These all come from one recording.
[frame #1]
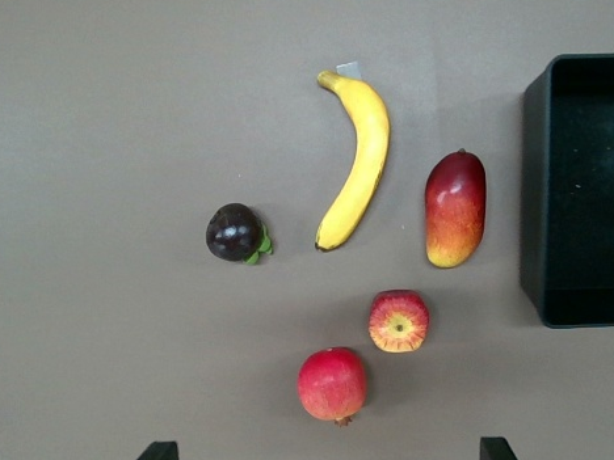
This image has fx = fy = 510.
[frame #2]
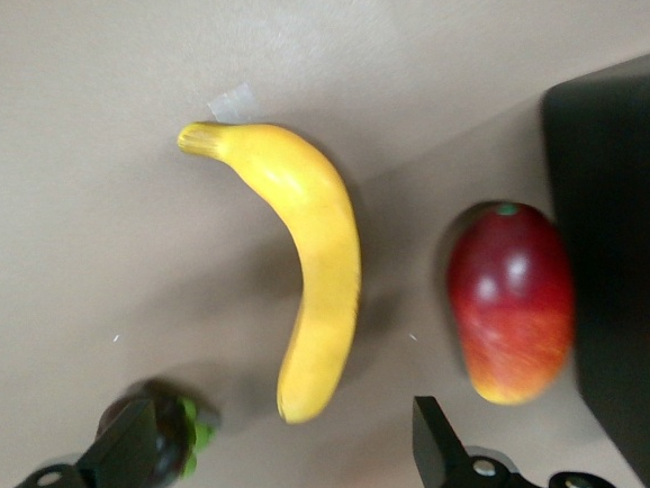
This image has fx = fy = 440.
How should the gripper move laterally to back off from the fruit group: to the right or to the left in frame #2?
left

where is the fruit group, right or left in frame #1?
right

